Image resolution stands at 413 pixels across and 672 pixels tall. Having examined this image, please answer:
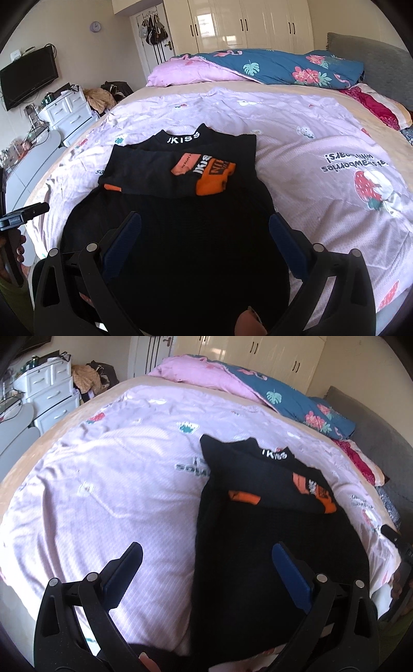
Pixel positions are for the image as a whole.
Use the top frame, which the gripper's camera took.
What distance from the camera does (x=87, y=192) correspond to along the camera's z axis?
33.4 cm

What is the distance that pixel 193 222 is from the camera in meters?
0.232

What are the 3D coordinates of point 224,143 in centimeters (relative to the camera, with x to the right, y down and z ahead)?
(4.6, -6.4, 37.5)

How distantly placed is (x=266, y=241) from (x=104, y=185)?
0.354m

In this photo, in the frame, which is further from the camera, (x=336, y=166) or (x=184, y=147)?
(x=184, y=147)

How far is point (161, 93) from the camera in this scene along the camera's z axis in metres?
1.005

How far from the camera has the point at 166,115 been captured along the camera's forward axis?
588mm

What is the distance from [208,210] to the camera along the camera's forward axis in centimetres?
24.3

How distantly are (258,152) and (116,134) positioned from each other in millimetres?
525

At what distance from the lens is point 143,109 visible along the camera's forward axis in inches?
27.05

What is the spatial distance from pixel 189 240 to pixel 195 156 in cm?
19.0

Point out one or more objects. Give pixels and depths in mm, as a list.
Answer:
- pink bedsheet [310,145]: 325 mm
- bed [297,124]: 415 mm

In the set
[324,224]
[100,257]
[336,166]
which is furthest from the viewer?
[336,166]

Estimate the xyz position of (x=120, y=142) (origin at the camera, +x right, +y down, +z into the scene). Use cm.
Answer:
(-29.6, -9.8, 49.5)

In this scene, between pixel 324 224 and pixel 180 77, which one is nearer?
pixel 324 224

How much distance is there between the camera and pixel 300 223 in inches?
7.56

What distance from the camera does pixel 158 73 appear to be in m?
1.126

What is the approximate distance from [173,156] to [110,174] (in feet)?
0.560
